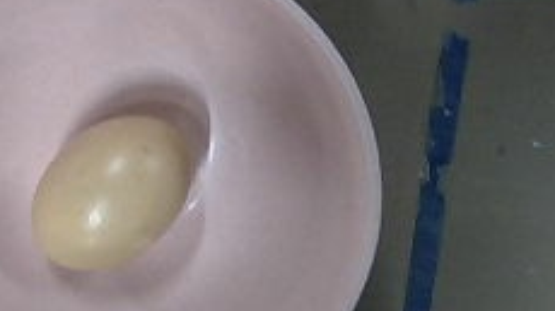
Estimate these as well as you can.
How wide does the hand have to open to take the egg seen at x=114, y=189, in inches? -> Something like 1.6 inches.
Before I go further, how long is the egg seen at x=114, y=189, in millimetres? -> 59 millimetres or so.
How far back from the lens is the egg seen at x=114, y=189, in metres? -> Close to 0.351 metres.
